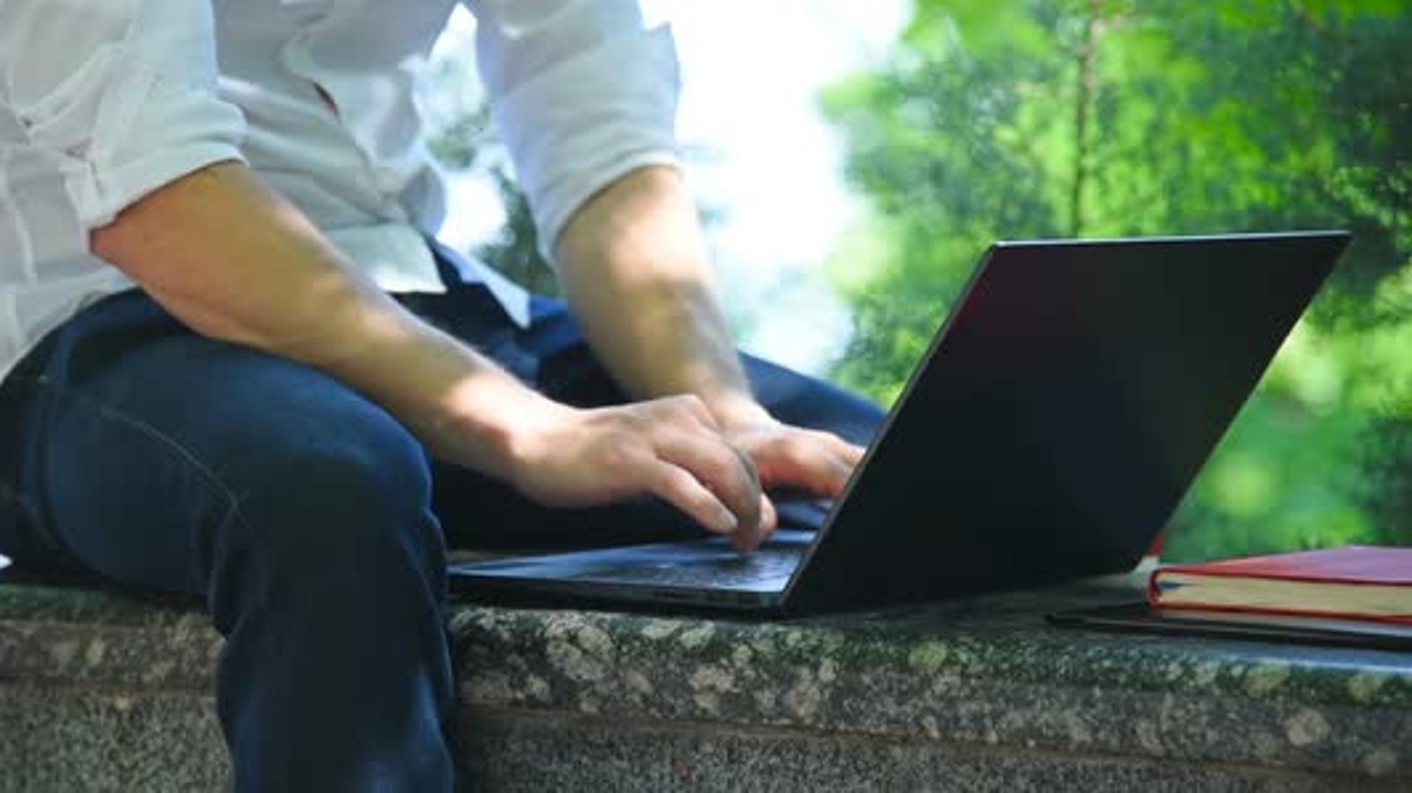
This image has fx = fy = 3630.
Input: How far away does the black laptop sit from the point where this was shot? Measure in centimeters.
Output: roughly 193 cm
